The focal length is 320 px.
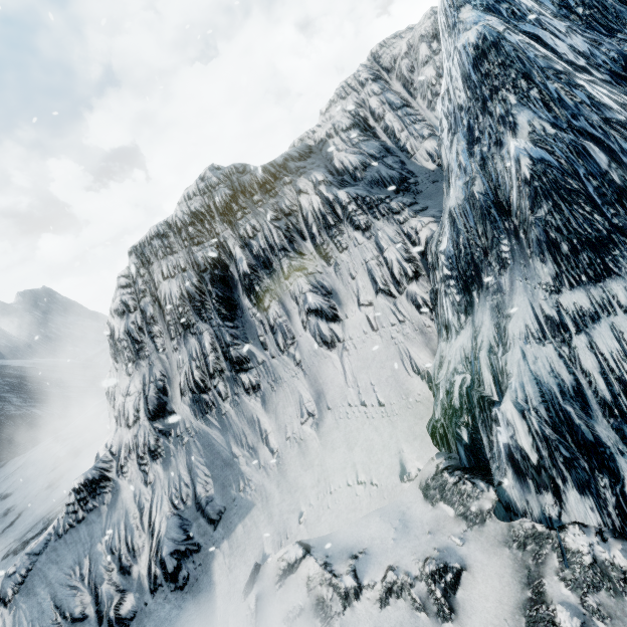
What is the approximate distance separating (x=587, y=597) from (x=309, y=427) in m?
3.40

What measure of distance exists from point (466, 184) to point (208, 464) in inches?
221

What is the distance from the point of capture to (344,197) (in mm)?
6285

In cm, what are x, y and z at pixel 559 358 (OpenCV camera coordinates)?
(215, 39, 281)

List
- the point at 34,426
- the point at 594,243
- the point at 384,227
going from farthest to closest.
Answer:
the point at 34,426, the point at 384,227, the point at 594,243

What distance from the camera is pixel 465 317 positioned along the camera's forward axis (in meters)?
4.04

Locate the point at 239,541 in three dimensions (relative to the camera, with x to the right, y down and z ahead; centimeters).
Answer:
(-97, 299, 422)

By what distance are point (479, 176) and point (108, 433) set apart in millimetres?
7784

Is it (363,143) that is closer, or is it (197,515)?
(197,515)

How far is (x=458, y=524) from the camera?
2895 millimetres

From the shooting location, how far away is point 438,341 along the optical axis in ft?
15.7

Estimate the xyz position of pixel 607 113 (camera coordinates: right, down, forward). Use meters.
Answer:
(3.12, -2.13, 3.42)

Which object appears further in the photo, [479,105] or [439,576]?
[479,105]

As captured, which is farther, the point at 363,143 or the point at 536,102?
the point at 363,143

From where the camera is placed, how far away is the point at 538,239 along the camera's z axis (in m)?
3.23

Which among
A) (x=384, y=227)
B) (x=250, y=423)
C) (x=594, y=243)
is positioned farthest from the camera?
(x=384, y=227)

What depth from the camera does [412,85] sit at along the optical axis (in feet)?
25.7

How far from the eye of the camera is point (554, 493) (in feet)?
7.98

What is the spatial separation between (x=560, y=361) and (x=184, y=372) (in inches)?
217

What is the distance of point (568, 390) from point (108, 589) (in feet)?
18.9

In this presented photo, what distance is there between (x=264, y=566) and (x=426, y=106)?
923 cm

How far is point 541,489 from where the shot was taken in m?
2.51

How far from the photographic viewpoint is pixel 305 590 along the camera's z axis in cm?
331
